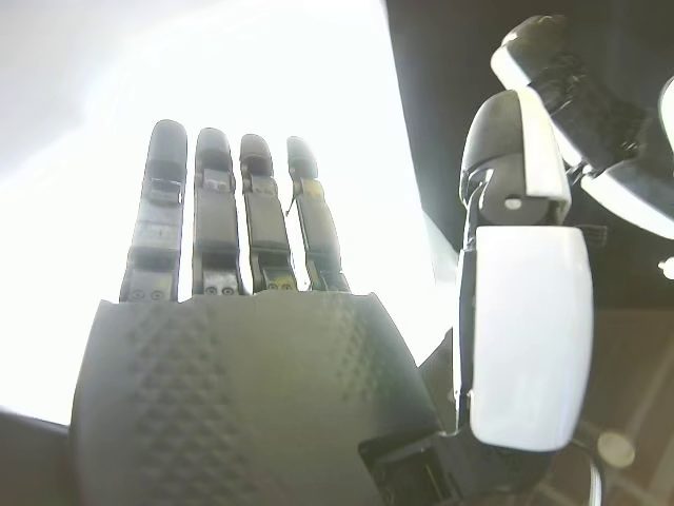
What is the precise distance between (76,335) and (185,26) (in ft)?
1.004

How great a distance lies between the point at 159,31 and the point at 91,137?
4.23 inches

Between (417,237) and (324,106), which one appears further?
(417,237)

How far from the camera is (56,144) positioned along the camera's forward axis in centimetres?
26.3

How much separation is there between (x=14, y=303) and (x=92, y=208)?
0.357 ft

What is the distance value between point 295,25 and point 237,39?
64mm

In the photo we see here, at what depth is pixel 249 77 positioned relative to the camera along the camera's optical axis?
325 millimetres

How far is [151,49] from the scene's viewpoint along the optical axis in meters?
0.273

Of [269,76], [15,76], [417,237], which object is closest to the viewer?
[15,76]

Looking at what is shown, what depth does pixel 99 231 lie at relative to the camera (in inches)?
11.90

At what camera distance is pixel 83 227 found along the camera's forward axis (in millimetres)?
294

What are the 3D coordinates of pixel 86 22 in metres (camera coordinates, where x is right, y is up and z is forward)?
(-0.195, 0.192, 0.242)

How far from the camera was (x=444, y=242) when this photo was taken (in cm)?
58.5

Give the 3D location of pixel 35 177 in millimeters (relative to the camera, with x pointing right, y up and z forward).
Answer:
(-251, 78, 263)

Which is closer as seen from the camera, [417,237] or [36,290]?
[36,290]

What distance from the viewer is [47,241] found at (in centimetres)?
28.2

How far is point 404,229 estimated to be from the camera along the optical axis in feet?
1.679

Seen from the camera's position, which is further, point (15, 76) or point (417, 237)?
point (417, 237)

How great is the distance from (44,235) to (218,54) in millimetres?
225

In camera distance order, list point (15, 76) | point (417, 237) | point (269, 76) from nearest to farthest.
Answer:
point (15, 76) → point (269, 76) → point (417, 237)

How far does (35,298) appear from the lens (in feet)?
0.954

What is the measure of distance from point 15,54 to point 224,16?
0.166m

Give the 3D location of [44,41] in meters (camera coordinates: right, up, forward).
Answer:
(-0.220, 0.172, 0.232)
